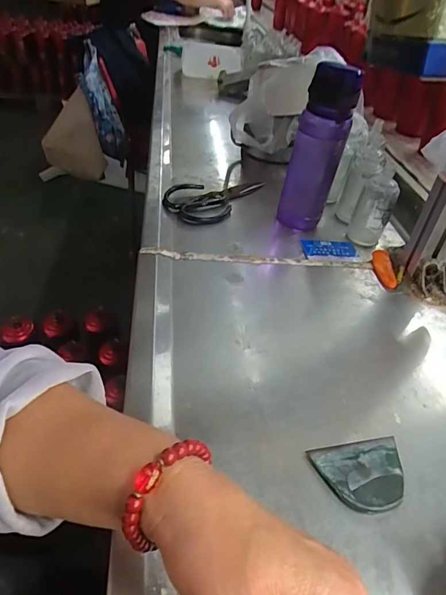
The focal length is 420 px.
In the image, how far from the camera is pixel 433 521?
1.109 feet

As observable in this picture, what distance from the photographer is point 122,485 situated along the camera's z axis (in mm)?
198

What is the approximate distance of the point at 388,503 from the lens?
0.336m

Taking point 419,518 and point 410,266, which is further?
point 410,266

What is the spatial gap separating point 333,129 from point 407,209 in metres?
0.277

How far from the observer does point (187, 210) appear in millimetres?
661

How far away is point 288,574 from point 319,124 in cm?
56.2

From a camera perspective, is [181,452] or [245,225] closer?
[181,452]

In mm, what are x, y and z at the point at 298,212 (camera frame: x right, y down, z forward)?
(119, -136, 669)

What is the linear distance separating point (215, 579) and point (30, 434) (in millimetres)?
127

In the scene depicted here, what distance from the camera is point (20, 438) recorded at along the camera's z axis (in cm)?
22.7

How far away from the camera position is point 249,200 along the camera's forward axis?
2.422 ft

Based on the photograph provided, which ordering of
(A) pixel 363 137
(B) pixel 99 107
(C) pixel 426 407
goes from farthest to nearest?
(B) pixel 99 107 > (A) pixel 363 137 > (C) pixel 426 407

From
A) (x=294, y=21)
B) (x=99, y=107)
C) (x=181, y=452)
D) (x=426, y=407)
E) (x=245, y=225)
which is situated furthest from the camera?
(x=294, y=21)

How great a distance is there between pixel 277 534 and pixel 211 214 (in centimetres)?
55.3

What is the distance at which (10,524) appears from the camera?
0.236 metres

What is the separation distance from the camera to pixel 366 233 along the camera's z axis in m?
0.669

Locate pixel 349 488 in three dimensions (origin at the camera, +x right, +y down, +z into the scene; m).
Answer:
(0.102, 0.154, 0.340)

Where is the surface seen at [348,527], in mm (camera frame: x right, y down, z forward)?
(96, 176, 323)

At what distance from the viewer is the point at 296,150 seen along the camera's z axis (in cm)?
62.3

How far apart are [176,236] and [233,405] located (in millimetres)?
376

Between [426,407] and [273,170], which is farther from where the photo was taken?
[273,170]

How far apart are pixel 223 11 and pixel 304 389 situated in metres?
2.263
